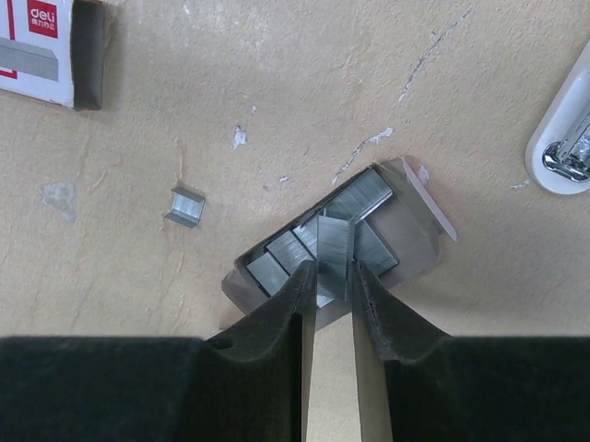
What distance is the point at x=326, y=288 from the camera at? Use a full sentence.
Looking through the camera, the point at x=326, y=288 is about 160 mm away.
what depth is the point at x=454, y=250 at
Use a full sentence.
The point at x=454, y=250 lies at roughly 155 mm from the camera.
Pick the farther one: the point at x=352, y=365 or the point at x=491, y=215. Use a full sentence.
Of the point at x=352, y=365 and the point at x=491, y=215, the one with the larger depth is the point at x=352, y=365.
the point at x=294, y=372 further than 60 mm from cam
yes
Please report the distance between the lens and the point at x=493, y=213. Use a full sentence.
In camera coordinates, the point at x=493, y=213 has a depth of 147 mm.
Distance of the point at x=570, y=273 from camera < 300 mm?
yes
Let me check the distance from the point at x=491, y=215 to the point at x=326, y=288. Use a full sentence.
The direct distance between the point at x=491, y=215 and the point at x=326, y=288 works out to 71 mm.
